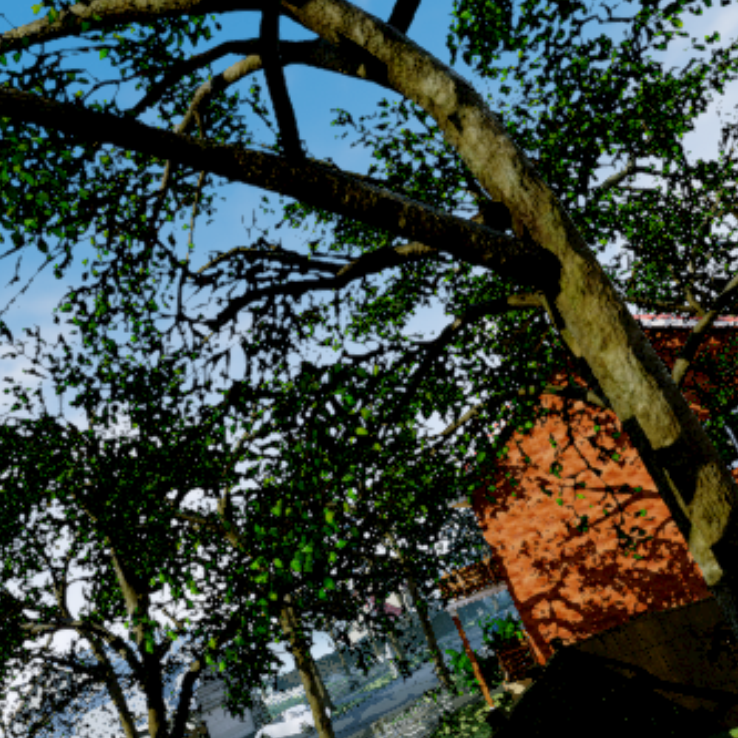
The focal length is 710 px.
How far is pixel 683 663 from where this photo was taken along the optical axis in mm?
13799

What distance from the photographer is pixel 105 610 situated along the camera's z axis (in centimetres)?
1839

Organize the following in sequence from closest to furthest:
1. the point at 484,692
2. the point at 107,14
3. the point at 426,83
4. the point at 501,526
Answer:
the point at 426,83, the point at 107,14, the point at 501,526, the point at 484,692

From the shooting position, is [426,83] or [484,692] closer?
[426,83]

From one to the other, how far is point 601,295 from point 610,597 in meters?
16.4

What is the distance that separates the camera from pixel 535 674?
39.6ft

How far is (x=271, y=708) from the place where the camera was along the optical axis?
62.7 meters

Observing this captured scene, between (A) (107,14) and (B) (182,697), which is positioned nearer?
(A) (107,14)

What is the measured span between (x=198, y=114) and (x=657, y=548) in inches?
635

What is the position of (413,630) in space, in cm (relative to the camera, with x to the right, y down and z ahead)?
(468, 2852, 7478)

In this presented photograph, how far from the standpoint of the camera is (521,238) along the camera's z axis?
19.6 feet

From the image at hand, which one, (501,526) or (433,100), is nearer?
(433,100)

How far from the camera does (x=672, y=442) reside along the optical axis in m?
4.97

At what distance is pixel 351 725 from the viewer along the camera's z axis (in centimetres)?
3452

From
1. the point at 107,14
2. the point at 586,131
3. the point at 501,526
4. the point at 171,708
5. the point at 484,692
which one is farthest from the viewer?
the point at 171,708

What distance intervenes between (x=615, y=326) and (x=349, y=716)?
1526 inches

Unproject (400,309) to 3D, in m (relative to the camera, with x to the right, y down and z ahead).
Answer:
(0.69, -1.33, 17.01)

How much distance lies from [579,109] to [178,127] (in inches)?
239

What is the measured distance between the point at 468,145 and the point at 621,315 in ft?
6.32

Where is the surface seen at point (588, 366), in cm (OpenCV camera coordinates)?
(177, 1, 589)

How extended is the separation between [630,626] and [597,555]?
5.60 m

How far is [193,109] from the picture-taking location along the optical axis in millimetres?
9778

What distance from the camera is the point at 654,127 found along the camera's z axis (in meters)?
13.1
